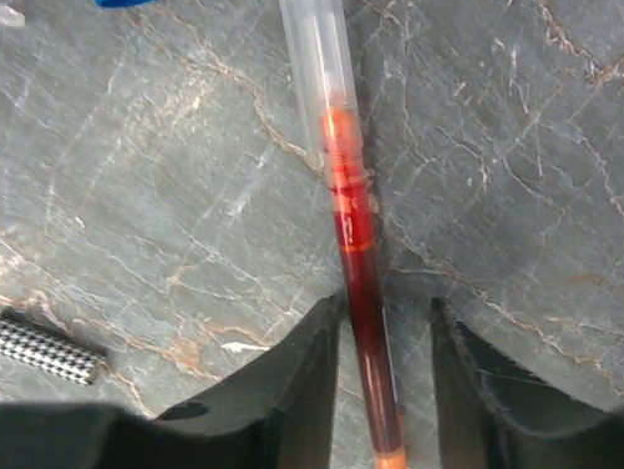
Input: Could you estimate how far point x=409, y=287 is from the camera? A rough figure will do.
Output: approximately 0.15m
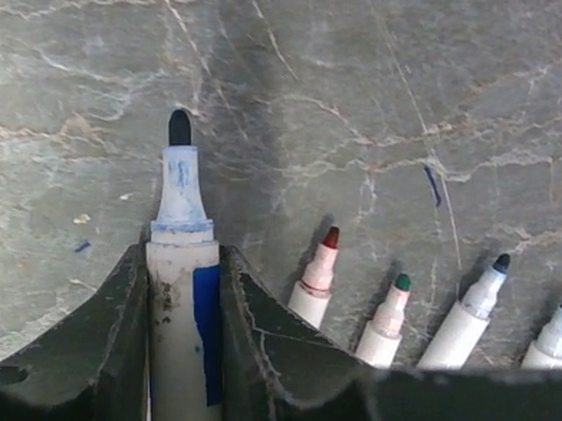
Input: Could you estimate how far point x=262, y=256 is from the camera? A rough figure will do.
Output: approximately 0.16m
